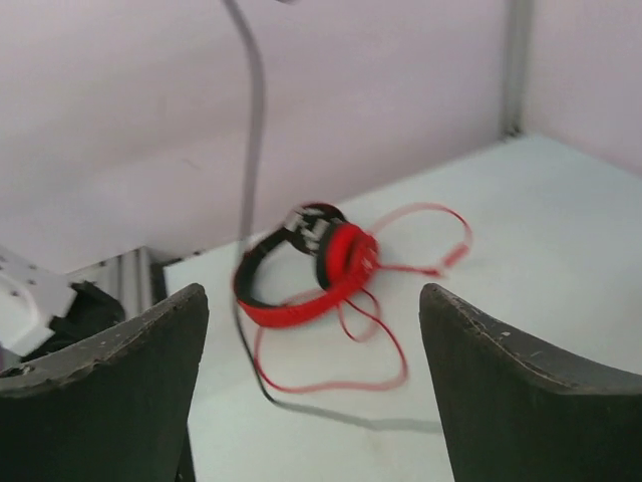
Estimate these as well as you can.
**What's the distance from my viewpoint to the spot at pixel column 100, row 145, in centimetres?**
~62.1 cm

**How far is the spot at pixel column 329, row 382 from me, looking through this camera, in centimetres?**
~45.8 cm

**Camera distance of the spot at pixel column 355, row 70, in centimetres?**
~69.8 cm

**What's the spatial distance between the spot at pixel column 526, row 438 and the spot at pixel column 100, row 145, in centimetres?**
~67.6 cm

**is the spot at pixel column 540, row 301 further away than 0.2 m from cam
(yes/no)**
yes

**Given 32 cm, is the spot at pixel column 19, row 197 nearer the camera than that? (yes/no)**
no

